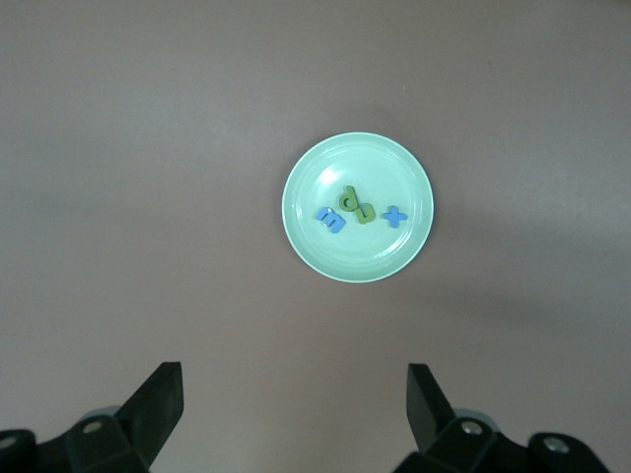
Sighting down the gripper, is the green plate at (325, 256) within 2 in of that line?
Yes
What distance separates the green plate at (325, 256) from the camera? A rough figure will do.
The depth is 21 in.
